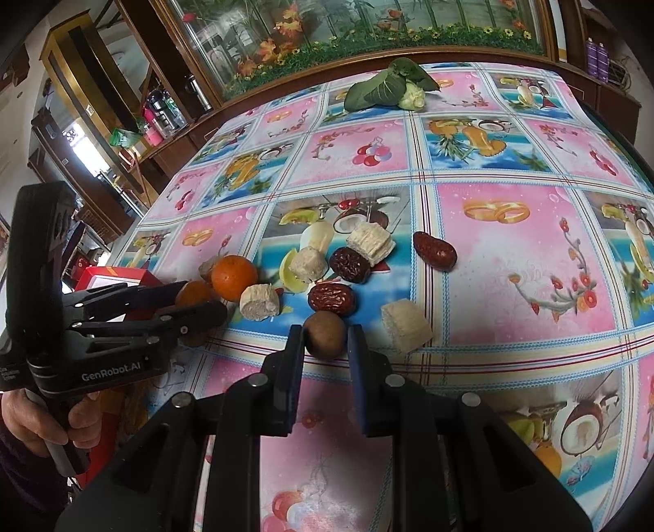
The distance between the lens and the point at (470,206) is 15.6 cm.
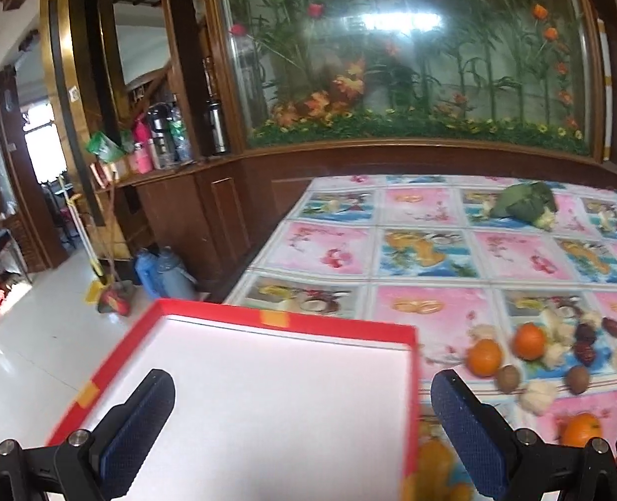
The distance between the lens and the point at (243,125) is 141.6 cm.
